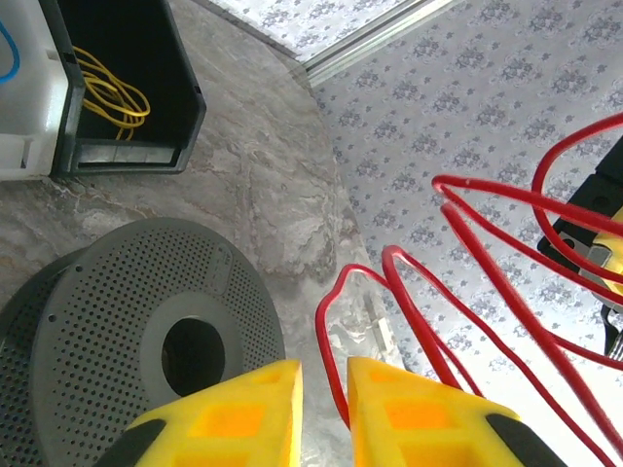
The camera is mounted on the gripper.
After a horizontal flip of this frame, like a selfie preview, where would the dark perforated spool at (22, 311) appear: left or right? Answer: right
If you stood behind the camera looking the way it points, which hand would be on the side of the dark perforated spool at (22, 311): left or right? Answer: left
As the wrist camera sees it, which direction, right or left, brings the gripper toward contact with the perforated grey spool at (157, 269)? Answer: left
